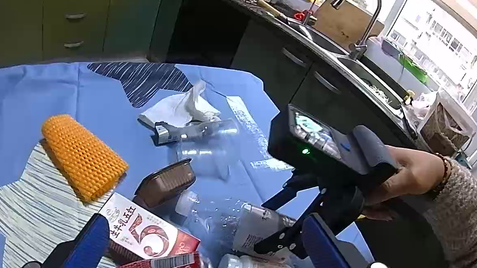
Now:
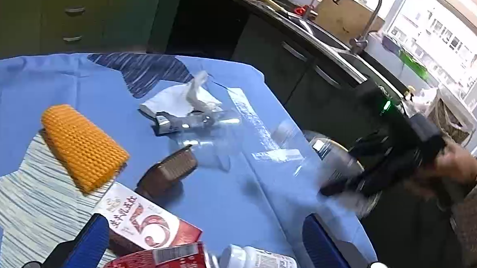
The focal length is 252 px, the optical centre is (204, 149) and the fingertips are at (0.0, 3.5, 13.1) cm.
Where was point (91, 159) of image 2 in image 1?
[91, 169]
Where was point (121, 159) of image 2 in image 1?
[120, 170]
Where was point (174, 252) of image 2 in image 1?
[171, 262]
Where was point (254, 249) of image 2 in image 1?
[251, 258]
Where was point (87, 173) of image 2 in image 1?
[87, 183]
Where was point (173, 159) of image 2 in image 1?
[169, 171]
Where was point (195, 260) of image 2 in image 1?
out of view
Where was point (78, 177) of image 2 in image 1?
[78, 187]
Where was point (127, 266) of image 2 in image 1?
out of view
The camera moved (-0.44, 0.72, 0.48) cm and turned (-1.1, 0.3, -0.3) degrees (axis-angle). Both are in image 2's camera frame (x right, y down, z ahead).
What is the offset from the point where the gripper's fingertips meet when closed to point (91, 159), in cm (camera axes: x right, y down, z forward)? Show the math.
Same point in image 1: (91, 169)
Lens distortion: small
With the camera's turn undone = (91, 169) rotated by (1.1, -0.3, 0.3) degrees = (89, 164)
Parallax in y = 164 − 159 = 5 px, too small to triangulate
Depth ≈ 29.2 cm
Right of the camera ≈ -14.1 cm
Down from the camera ≈ 1.3 cm
From the fingertips = (right, down, depth) − fingertips = (-14.1, 1.3, 29.2) − (0.0, 3.5, 13.1) = (-14.1, -2.2, 16.1) cm
Between the fingers? no
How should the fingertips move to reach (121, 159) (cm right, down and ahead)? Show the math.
Same point in image 1: (120, 170)
Lens distortion: small
With the camera's turn undone = (120, 170) rotated by (1.1, -0.3, 0.3) degrees = (119, 165)
Parallax in y = 165 − 159 = 6 px, too small to triangulate
Depth ≈ 30.8 cm
Right of the camera ≈ -10.6 cm
Down from the camera ≈ 1.4 cm
From the fingertips = (right, down, depth) − fingertips = (-10.6, 1.4, 30.8) − (0.0, 3.5, 13.1) = (-10.6, -2.1, 17.7) cm
Between the fingers? no
